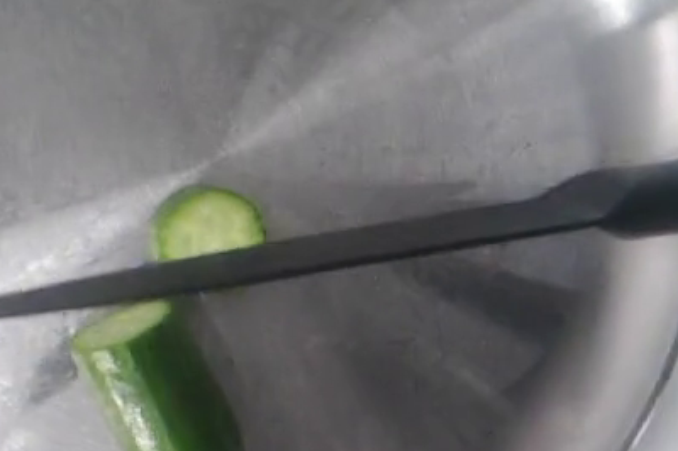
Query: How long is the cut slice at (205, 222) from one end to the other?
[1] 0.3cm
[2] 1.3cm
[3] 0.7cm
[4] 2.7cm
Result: 4
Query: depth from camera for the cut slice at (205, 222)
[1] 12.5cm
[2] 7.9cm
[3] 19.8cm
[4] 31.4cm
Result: 3
